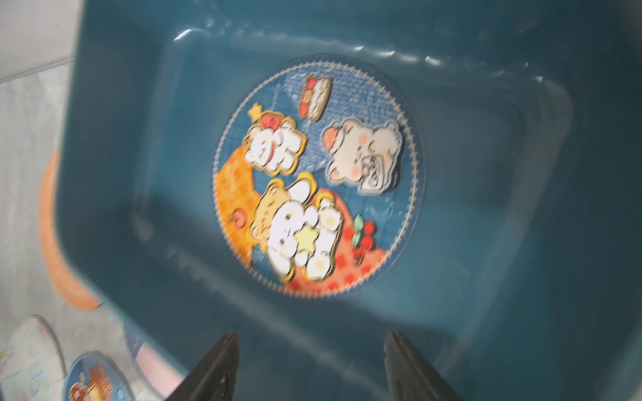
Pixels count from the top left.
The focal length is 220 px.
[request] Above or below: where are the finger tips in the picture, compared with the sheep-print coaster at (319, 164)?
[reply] below
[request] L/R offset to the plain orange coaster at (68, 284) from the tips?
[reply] left 36.1 centimeters
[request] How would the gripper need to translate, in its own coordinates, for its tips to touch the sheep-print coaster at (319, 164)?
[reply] right 0.4 centimeters, up 3.7 centimeters, forward 11.1 centimeters
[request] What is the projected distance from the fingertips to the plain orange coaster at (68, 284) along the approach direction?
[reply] 18.2 centimeters
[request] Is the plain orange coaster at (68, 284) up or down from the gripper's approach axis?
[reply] down
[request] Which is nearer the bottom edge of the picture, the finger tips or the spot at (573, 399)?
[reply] the spot at (573, 399)
